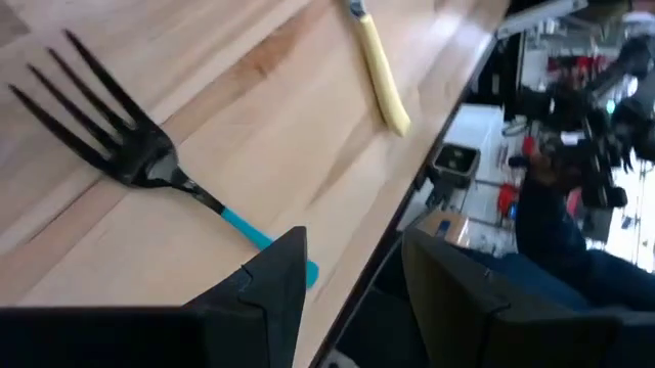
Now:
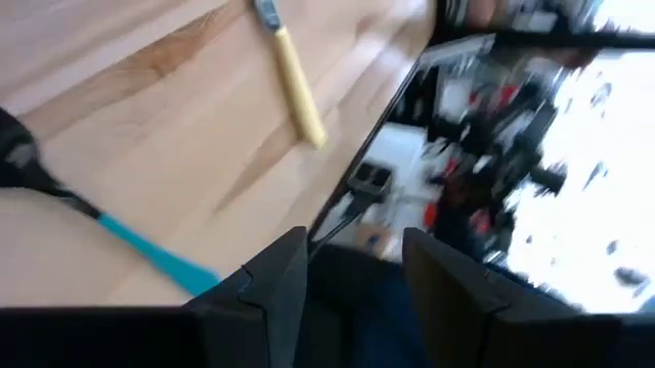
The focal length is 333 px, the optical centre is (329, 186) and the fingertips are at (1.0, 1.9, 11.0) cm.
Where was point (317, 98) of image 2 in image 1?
[399, 83]
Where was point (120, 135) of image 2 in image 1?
[233, 135]
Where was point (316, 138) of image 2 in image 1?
[400, 124]
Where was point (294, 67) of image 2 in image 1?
[377, 53]
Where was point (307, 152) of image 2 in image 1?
[391, 139]
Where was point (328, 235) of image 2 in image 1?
[413, 222]
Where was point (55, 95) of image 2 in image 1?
[185, 102]
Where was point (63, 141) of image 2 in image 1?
[193, 143]
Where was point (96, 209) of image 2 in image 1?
[219, 203]
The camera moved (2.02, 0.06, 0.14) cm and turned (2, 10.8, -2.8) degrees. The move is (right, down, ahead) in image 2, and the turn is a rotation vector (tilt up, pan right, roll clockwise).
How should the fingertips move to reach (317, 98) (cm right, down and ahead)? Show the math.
Match in image 1: (399, 83)
Lens distortion: small
With the camera's turn undone = (399, 83) rotated by (-2, -10.8, 2.8) degrees = (339, 100)
Disparity in x = 339 - 317 = 22 px
Pixels from centre = 339 - 329 = 10 px
Depth = (focal length * move right - pixels from centre * move ahead) / disparity = (333 * 2.02 - 10 * 0.14) / 22 = (672.66 - 1.4) / 22 = 671.26 / 22 = 30.5 cm
Right of the camera = (x - centre x) * depth / focal length = (317 - 329) * 30.5 / 333 = -1.1 cm
Down from the camera = (y - centre y) * depth / focal length = (98 - 186) * 30.5 / 333 = -8.1 cm
Offset = (right, down, depth) - fingertips = (-1.1, -8.1, 30.5) - (1.0, 1.9, 11.0) = (-2.1, -10.0, 19.5) cm
If I closed now, would that point be between the fingertips? no
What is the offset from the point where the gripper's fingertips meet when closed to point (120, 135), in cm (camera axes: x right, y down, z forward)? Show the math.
Match in image 1: (233, 135)
Lens distortion: small
With the camera's turn undone = (233, 135) rotated by (-2, -10.8, 2.8) degrees = (164, 137)
Disparity in x = 164 - 120 = 44 px
Pixels from centre = 164 - 329 = -165 px
Depth = (focal length * move right - pixels from centre * move ahead) / disparity = (333 * 2.02 - (-165) * 0.14) / 44 = (672.66 - (-23.1)) / 44 = 695.76 / 44 = 15.8 cm
Right of the camera ~ -10.1 cm
Down from the camera ~ -2.5 cm
Offset = (right, down, depth) - fingertips = (-10.1, -2.5, 15.8) - (1.0, 1.9, 11.0) = (-11.1, -4.4, 4.8) cm
If I closed now, would that point be between the fingertips? no
